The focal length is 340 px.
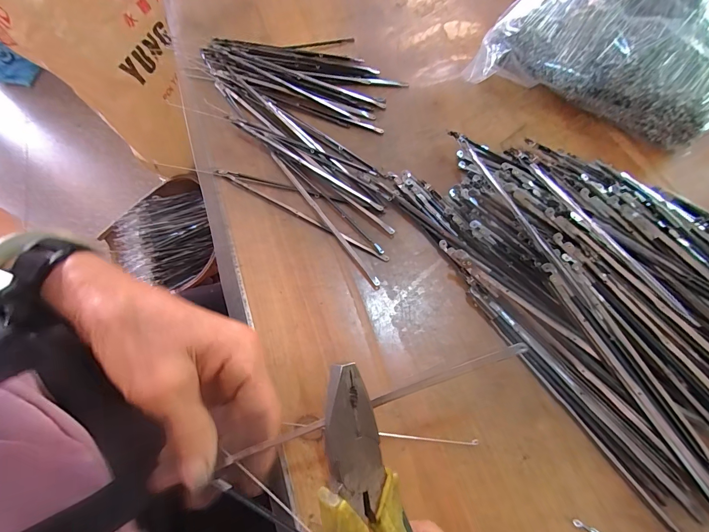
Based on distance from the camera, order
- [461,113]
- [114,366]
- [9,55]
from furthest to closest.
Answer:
[9,55], [461,113], [114,366]

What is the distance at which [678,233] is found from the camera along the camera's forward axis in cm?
24.5

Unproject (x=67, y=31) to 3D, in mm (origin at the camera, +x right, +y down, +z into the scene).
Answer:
(-476, -388, 563)

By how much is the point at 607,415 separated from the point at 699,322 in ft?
0.296

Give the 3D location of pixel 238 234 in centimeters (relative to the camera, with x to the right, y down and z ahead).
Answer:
(-10.4, -2.8, 30.3)

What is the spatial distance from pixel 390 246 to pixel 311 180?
0.320ft

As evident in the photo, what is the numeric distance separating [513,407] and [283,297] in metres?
0.188

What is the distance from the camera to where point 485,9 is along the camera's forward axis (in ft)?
1.349

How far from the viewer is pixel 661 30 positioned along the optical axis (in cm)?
28.7

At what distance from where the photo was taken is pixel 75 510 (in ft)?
0.747

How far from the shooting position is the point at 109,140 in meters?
1.100

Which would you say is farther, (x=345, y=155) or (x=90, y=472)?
(x=345, y=155)

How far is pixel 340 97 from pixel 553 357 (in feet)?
1.002

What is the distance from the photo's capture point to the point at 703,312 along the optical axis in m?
0.231

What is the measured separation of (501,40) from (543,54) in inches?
1.66

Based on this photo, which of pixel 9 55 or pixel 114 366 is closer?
pixel 114 366

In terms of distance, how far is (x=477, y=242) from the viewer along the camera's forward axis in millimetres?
264

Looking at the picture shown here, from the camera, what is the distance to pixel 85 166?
1.139 m

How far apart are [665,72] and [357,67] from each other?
27.3 centimetres

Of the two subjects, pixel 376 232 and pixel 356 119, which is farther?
pixel 356 119

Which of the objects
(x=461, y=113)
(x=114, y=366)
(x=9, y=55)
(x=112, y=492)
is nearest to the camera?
(x=114, y=366)

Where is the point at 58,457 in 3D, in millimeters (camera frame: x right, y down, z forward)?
(-205, 133, 235)

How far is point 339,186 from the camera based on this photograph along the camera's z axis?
30.7cm
